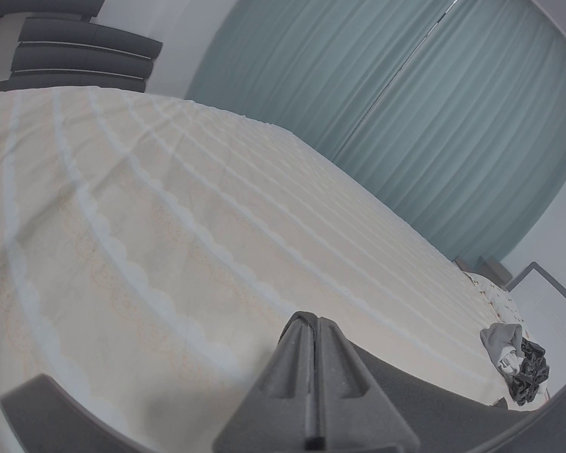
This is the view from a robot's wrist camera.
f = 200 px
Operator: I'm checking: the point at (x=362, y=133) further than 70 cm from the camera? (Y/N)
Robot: Y.
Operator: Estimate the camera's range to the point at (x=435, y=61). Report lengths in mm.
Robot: Approximately 853 mm.
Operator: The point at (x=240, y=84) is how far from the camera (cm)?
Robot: Approximately 151.7 cm.
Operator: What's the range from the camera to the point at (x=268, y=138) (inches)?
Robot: Approximately 27.8 in.
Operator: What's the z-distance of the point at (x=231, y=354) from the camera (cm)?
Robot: Approximately 12.8 cm.
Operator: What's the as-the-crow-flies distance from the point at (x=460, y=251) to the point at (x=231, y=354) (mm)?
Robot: Approximately 1889 mm.
